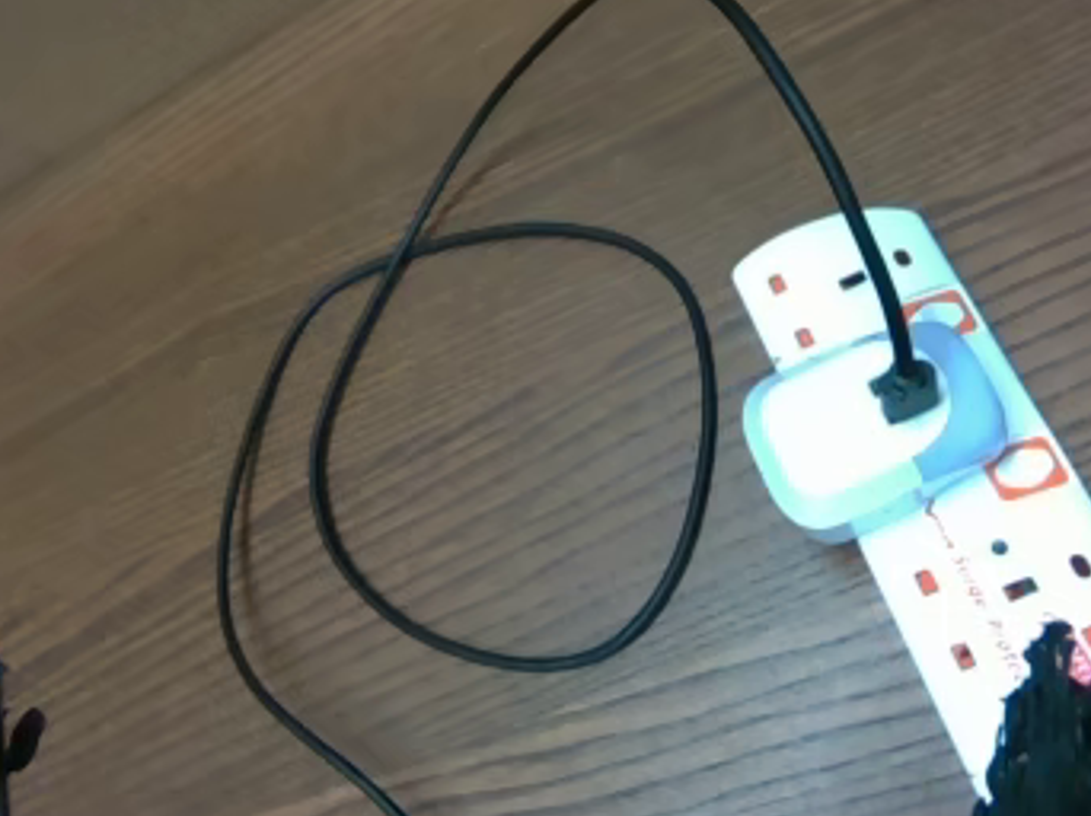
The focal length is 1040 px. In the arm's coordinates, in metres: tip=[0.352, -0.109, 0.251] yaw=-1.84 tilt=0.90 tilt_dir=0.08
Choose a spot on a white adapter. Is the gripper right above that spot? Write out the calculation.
White adapter: pixel (850, 425)
Going straight down, the gripper lands at: (835, 762)
Offset right in the picture ~ 0.020 m
Offset up in the picture ~ 0.089 m
Picture right, in the arm's axes = (cos(yaw), sin(yaw)) = (cos(-1.84), sin(-1.84)) = (-0.266, -0.964)
Picture up, in the arm's axes = (-sin(yaw), cos(yaw)) = (0.964, -0.266)
Move = offset right * picture right + offset up * picture up = 0.020 * (-0.266, -0.964) + 0.089 * (0.964, -0.266) = (0.080, -0.043) m
Target = tip + move = (0.352, -0.109) + (0.080, -0.043) = (0.432, -0.152) m
Distance to move = sqrt(0.080**2 + (-0.043)**2) = 0.091 m
Lined up (within 0.02 m)? 0.091 >= 0.02, so no
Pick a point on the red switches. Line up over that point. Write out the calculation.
Red switches: pixel (1025, 466)
Going straight down, the gripper lands at: (835, 762)
Offset right in the picture ~ 0.066 m
Offset up in the picture ~ 0.081 m
Picture right, in the arm's axes = (cos(yaw), sin(yaw)) = (cos(-1.84), sin(-1.84)) = (-0.266, -0.964)
Picture up, in the arm's axes = (-sin(yaw), cos(yaw)) = (0.964, -0.266)
Move = offset right * picture right + offset up * picture up = 0.066 * (-0.266, -0.964) + 0.081 * (0.964, -0.266) = (0.061, -0.085) m
Target = tip + move = (0.352, -0.109) + (0.061, -0.085) = (0.413, -0.194) m
Distance to move = sqrt(0.061**2 + (-0.085)**2) = 0.105 m
Already lined up (within 0.02 m)? 0.105 >= 0.02, so no
